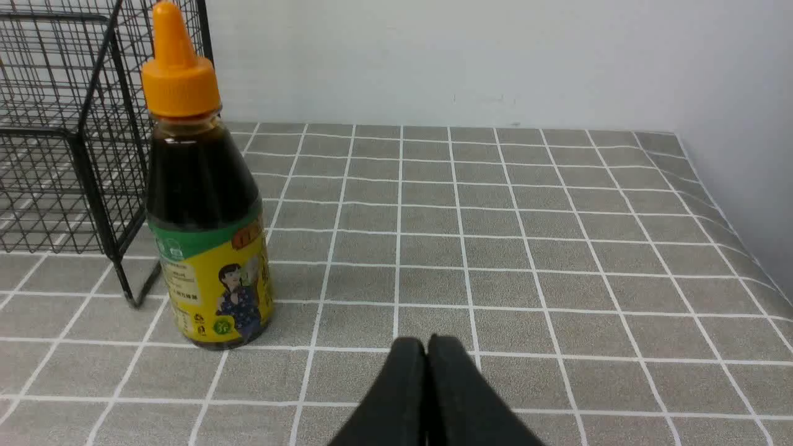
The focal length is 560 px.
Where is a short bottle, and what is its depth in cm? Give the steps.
Position in the image: (204, 230)
Opposite edges: (147, 189), (244, 161)
Apparent size = √((244 − 147)² + (189 − 161)²) = 101 px
Actual size ≈ 4.6 cm
Distance = focal length × actual size ÷ apparent size = 560 × 4.6 ÷ 101 = 25.5 cm
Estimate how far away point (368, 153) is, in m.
0.537
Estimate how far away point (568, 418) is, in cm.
29.5
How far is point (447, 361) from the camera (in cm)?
10.1
